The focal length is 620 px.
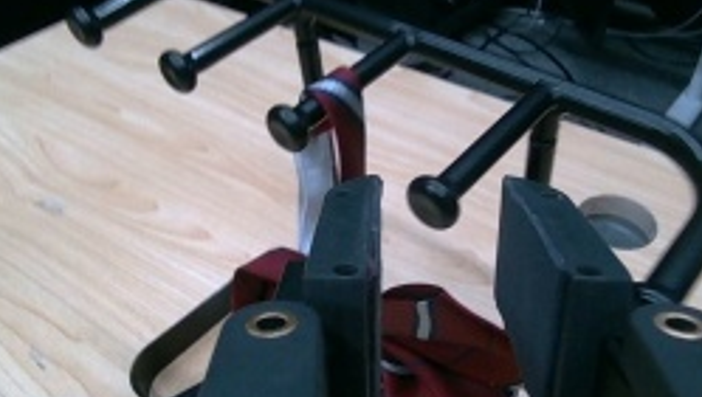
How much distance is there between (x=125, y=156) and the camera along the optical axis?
459mm

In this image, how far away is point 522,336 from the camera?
9.2 cm

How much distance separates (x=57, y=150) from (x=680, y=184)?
44.4cm

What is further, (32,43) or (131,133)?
(32,43)

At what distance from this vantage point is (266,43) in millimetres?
573

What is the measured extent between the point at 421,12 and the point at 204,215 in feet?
4.417

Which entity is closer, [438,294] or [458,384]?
[438,294]

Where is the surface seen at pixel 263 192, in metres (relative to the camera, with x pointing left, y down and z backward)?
(0.058, -0.004, -0.417)

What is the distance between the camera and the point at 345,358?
0.077 m

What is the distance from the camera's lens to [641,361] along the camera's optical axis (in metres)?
0.065

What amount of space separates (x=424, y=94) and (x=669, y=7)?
162.5 centimetres

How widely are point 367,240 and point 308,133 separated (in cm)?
7.3

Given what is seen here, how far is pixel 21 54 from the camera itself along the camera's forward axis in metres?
0.582

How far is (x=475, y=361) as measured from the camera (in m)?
0.180

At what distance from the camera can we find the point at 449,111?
18.59 inches

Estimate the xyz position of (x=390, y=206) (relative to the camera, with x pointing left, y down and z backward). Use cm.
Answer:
(-2.6, 0.6, -39.9)

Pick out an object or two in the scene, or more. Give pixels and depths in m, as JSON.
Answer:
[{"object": "black metal peg rack", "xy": [582, 105], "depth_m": 0.147}]

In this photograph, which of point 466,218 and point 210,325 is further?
point 466,218
